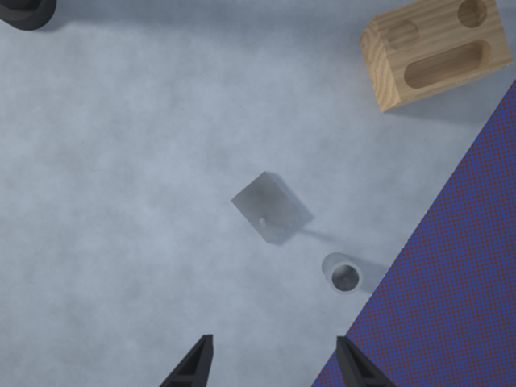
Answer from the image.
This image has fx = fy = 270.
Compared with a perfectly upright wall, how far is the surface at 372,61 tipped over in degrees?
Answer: 0
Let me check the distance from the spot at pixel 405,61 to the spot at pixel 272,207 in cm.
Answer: 24.5
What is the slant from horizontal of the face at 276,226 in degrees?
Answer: 0
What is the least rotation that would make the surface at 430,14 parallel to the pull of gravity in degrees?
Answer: 90
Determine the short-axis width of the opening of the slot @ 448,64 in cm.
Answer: 3.3
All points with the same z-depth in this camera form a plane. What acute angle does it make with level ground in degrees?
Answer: 4
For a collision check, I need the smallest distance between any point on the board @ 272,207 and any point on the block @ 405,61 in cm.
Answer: 17.8
